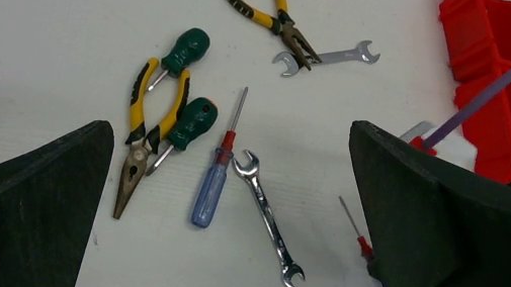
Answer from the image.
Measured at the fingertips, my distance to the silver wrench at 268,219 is 0.290 metres.
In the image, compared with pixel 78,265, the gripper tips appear higher.
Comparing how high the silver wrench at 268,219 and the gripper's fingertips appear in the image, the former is lower.
